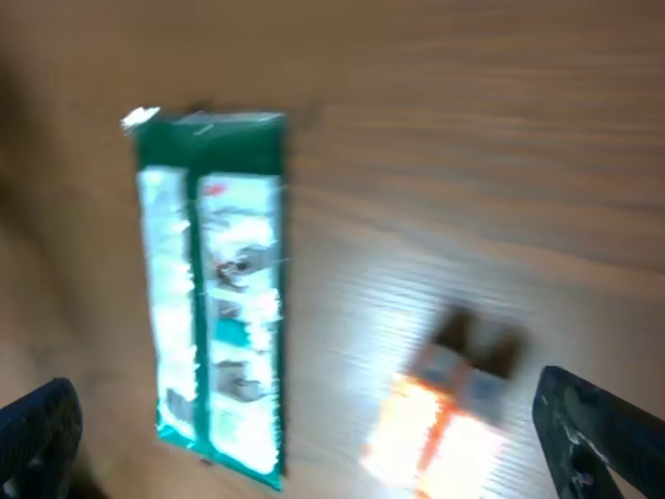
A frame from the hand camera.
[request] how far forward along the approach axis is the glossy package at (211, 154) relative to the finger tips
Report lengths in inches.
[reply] Along where the gripper points, the separation between its tips and the glossy package at (211, 154) is 10.3 in.
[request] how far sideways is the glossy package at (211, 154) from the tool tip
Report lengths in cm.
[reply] The side offset from the fingertips to the glossy package at (211, 154) works out to 6.6 cm left.
